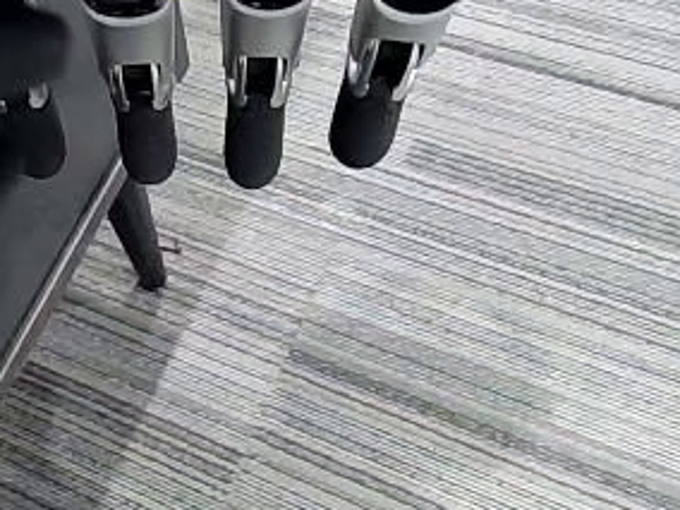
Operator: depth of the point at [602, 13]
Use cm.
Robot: 78.6 centimeters.
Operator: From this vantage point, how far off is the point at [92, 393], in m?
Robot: 0.593 meters.
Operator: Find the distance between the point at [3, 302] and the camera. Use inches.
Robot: 11.9 inches.
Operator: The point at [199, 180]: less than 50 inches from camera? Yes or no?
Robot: Yes.
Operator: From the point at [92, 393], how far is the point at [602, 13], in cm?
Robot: 57.8 centimeters.
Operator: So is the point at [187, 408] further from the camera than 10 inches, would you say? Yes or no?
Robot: Yes.
